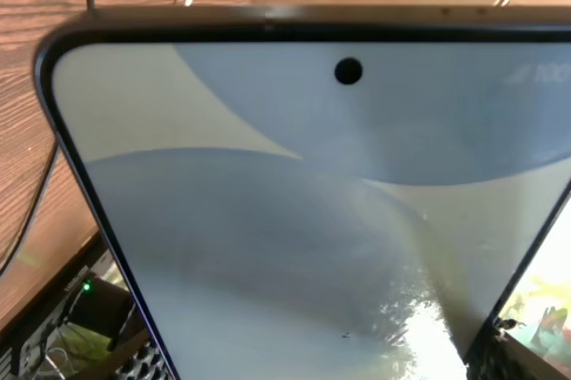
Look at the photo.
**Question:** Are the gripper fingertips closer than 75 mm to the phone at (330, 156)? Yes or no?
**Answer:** yes

